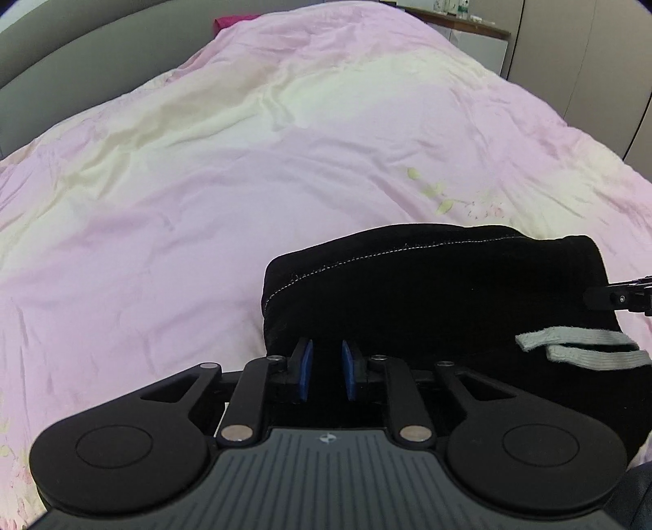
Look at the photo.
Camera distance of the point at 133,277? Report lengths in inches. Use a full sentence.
Along the camera's viewing axis, the point at 133,277 is 10.6 in out.
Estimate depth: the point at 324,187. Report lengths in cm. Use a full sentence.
Looking through the camera, the point at 324,187 is about 34.8 cm away.
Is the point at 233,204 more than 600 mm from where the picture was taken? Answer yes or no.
No.
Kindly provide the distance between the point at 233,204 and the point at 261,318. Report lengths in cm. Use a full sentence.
The direct distance between the point at 233,204 and the point at 261,318 works out to 15.1 cm.
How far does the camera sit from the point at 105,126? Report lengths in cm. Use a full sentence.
Seen from the camera, the point at 105,126 lies at a depth of 38.2 cm.
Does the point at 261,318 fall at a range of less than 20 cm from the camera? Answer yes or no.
No.
